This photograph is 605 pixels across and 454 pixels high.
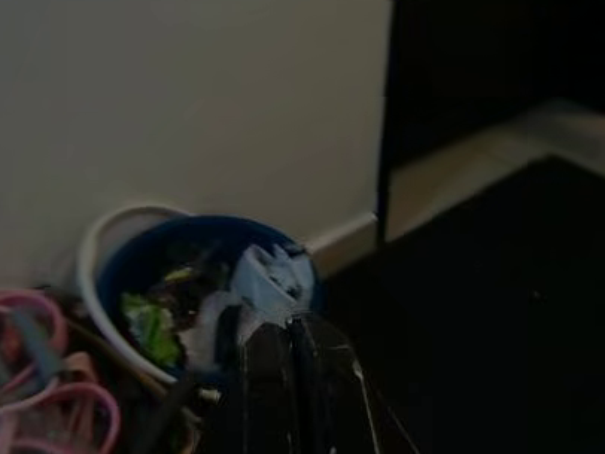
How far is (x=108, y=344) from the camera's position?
0.718 meters

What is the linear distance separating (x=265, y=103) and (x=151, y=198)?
0.222m

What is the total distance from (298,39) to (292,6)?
0.051 meters

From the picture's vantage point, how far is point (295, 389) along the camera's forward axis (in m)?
0.081

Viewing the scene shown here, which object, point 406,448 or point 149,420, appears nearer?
point 406,448

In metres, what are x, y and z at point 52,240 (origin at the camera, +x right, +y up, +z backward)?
(-0.340, -0.018, -0.813)

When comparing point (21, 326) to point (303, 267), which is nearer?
point (21, 326)

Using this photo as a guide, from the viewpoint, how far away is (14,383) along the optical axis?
2.093 ft

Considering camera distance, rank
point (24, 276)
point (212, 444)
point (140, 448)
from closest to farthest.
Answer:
point (212, 444), point (140, 448), point (24, 276)

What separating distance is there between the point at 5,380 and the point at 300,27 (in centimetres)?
61.1

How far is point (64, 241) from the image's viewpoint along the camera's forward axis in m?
0.825

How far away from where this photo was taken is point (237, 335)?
789 millimetres

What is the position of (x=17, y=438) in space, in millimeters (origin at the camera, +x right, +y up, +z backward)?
(-291, -216, -593)

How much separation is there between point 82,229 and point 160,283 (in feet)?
0.468

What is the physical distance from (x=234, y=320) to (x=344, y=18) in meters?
0.478

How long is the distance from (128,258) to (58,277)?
11.4cm

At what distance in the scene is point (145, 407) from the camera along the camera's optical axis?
0.686 meters

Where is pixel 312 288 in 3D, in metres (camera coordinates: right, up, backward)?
(0.013, -0.083, -0.836)

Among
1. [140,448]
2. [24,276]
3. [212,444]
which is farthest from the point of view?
[24,276]

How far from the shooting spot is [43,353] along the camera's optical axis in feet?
2.161

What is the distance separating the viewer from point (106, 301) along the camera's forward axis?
0.758 meters

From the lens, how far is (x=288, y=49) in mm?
901

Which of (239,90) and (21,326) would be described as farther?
(239,90)
